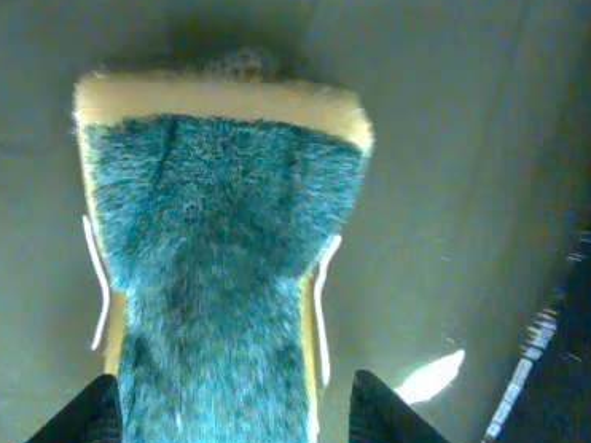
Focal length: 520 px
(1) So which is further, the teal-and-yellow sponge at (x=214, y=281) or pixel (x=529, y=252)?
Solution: It's pixel (x=529, y=252).
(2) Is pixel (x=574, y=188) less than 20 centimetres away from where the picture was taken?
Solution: Yep.
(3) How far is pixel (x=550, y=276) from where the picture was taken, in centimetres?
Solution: 13.5 centimetres.
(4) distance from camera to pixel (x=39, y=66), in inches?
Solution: The camera is 3.9 inches from pixel (x=39, y=66).
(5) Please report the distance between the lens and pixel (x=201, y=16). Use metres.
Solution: Roughly 0.101 metres.
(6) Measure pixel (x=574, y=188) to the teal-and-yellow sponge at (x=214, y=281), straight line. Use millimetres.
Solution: Roughly 86 millimetres.
